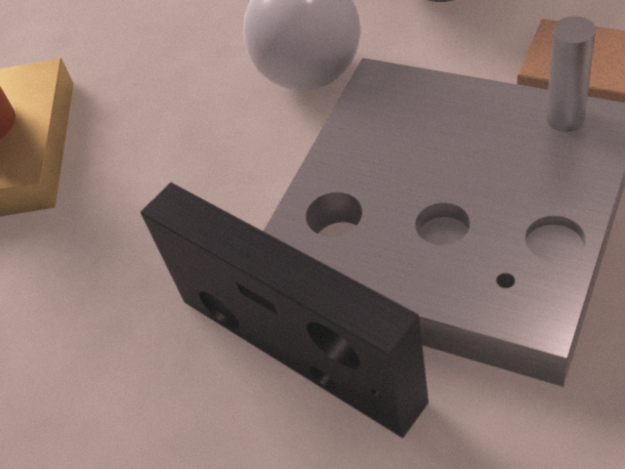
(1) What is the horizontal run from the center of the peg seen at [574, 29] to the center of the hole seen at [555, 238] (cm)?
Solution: 7.6cm
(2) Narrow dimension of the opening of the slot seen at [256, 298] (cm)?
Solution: 0.8cm
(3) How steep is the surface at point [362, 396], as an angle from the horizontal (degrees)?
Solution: 90°
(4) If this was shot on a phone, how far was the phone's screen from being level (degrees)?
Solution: 39°
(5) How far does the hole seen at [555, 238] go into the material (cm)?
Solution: 0.7cm
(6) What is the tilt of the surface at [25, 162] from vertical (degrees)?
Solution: 90°
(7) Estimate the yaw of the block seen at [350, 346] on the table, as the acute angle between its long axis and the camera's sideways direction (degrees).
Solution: 38°
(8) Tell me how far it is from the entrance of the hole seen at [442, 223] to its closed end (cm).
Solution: 1.1cm
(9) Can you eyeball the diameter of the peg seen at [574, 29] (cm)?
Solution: 1.9cm
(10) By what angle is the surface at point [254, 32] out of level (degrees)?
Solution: 62°
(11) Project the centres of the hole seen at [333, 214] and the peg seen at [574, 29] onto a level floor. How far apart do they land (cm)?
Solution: 12.6cm
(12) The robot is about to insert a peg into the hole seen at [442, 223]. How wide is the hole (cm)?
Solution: 2.5cm
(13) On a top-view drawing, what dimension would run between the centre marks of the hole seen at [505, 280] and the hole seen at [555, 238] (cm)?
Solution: 3.2cm
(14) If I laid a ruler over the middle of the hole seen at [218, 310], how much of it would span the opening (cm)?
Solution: 2.4cm
